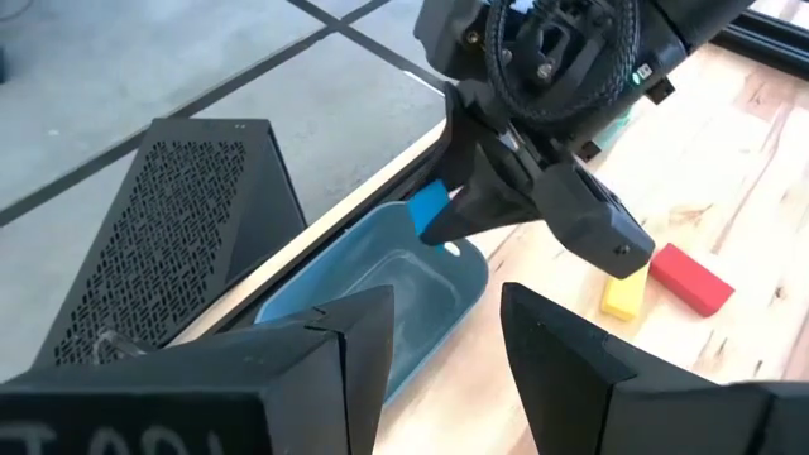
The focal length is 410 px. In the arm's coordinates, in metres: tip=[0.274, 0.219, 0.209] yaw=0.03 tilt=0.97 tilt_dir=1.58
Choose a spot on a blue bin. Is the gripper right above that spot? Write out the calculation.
Blue bin: pixel (377, 254)
Going straight down, the gripper lands at: (419, 437)
Error right in the picture ≈ -0.033 m
Error up in the picture ≈ 0.137 m
Picture right, in the arm's axes = (cos(yaw), sin(yaw)) = (cos(0.03), sin(0.03)) = (1.000, 0.030)
Picture up, in the arm's axes = (-sin(yaw), cos(yaw)) = (-0.030, 1.000)
Move = error right * picture right + error up * picture up = -0.033 * (1.000, 0.030) + 0.137 * (-0.030, 1.000) = (-0.037, 0.136) m
Goal = tip + move = (0.274, 0.219) + (-0.037, 0.136) = (0.237, 0.355) m
Length of the move = sqrt((-0.037)^2 + 0.136^2) = 0.141 m
Lined up (within 0.02 m)? 0.141 >= 0.02, so no
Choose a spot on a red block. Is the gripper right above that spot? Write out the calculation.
Red block: pixel (680, 273)
Going straight down, the gripper lands at: (419, 437)
Error right in the picture ≈ 0.223 m
Error up in the picture ≈ 0.120 m
Picture right, in the arm's axes = (cos(yaw), sin(yaw)) = (cos(0.03), sin(0.03)) = (1.000, 0.030)
Picture up, in the arm's axes = (-sin(yaw), cos(yaw)) = (-0.030, 1.000)
Move = error right * picture right + error up * picture up = 0.223 * (1.000, 0.030) + 0.120 * (-0.030, 1.000) = (0.219, 0.127) m
Goal = tip + move = (0.274, 0.219) + (0.219, 0.127) = (0.493, 0.346) m
Length of the move = sqrt(0.219^2 + 0.127^2) = 0.253 m
Lined up (within 0.02 m)? 0.253 >= 0.02, so no
